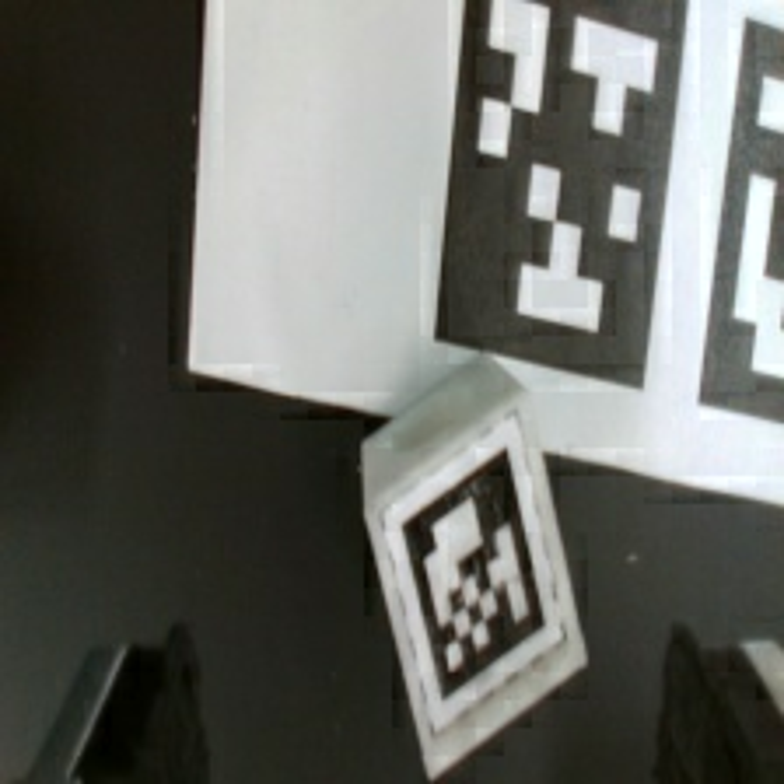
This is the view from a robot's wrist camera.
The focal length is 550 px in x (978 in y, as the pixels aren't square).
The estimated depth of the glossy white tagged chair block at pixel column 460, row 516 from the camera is 3.7 inches.
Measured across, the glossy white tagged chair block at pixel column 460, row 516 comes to 1.2 inches.
